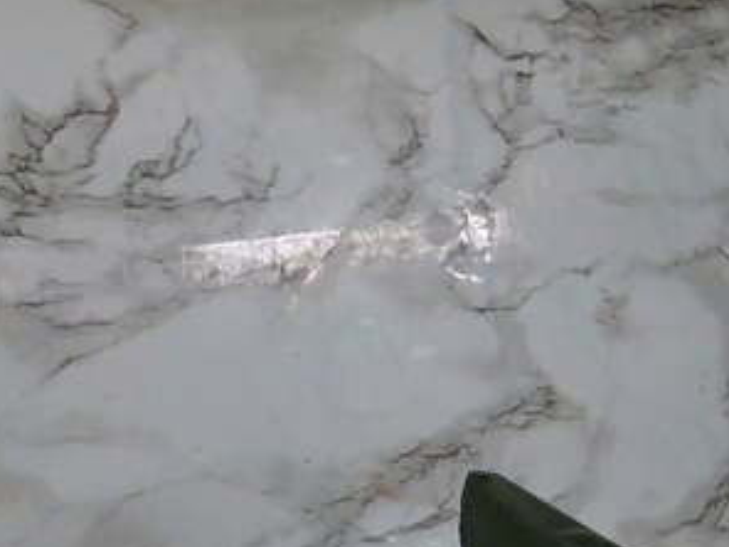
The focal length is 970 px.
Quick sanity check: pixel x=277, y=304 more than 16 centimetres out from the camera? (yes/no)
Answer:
Yes
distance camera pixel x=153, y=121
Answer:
I'd estimate 30.6 centimetres.
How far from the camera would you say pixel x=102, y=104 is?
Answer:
Pixel x=102, y=104 sits about 30.1 centimetres away.
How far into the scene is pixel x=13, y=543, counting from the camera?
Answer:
Somewhere near 27.1 centimetres.
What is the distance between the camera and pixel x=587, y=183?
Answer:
About 36.3 centimetres.
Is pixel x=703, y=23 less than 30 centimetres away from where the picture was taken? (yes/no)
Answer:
No
